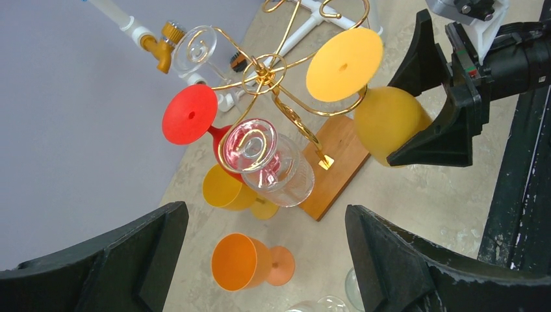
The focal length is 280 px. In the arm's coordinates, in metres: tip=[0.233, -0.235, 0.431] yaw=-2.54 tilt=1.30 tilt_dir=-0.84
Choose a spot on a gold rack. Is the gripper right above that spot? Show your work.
Gold rack: at (264, 77)
Spot straight below the gripper: (375, 261)
Error right in the image ≈ -0.054 m
Error up in the image ≈ 0.177 m
Image right, in the arm's axes = (cos(yaw), sin(yaw)) = (cos(-2.54), sin(-2.54)) = (-0.824, -0.566)
Image up, in the arm's axes = (-sin(yaw), cos(yaw)) = (0.566, -0.824)
Move = error right * image right + error up * image up = -0.054 * (-0.824, -0.566) + 0.177 * (0.566, -0.824) = (0.145, -0.115) m
Goal = tip + move = (0.233, -0.235) + (0.145, -0.115) = (0.378, -0.350) m
Length of the move = sqrt(0.145^2 + (-0.115)^2) = 0.185 m
Lined up (within 0.02 m)? 0.185 >= 0.02, so no
